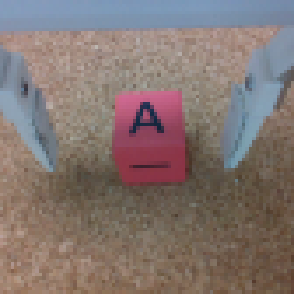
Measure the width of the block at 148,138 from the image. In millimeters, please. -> 32 mm.
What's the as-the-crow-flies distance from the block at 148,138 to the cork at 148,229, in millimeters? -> 47 mm.
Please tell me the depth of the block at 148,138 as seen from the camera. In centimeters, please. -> 16.5 cm.
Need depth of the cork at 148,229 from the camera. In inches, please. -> 7.1 in.
